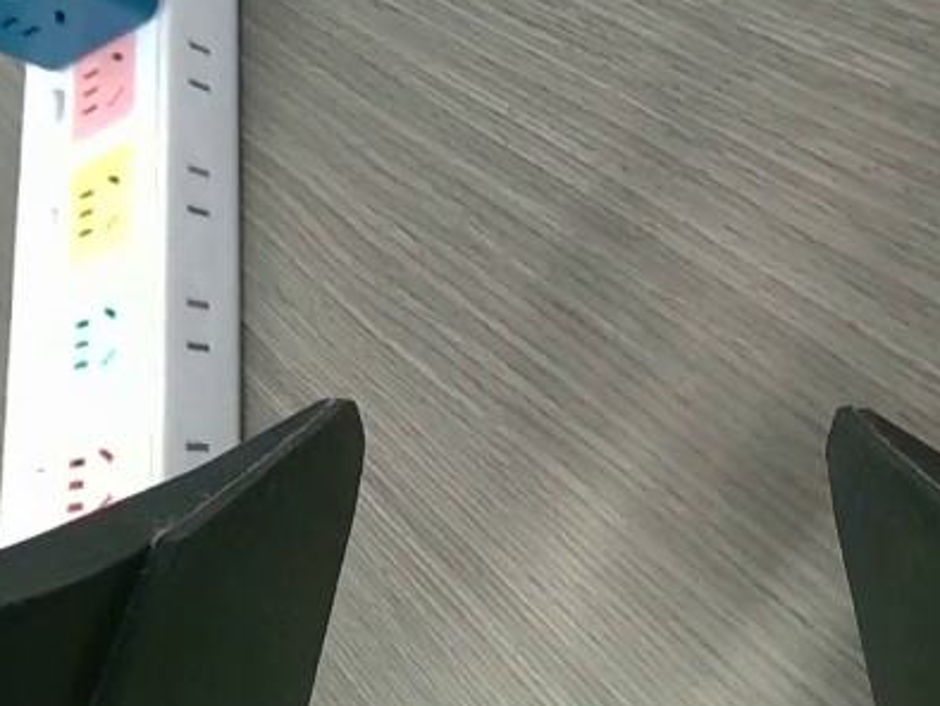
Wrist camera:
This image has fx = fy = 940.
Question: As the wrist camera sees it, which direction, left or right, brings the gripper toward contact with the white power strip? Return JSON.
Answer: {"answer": "left"}

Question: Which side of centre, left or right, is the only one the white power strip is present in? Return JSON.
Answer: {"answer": "left"}

